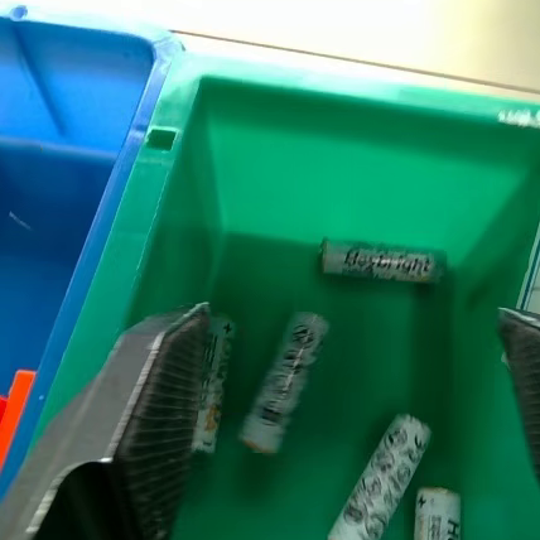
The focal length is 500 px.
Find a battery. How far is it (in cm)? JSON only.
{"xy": [356, 531], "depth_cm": 15.0}
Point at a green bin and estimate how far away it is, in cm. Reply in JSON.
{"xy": [250, 172], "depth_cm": 17.4}
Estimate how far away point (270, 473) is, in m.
0.17
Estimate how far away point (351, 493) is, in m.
0.16
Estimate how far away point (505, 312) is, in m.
0.10
